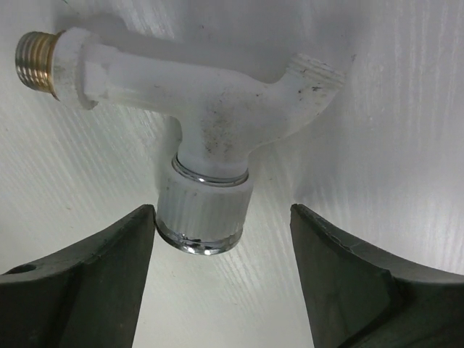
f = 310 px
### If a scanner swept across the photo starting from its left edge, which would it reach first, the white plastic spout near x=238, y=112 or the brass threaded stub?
the brass threaded stub

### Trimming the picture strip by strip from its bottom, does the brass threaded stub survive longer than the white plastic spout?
yes

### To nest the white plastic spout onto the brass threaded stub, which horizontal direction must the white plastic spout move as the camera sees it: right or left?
left

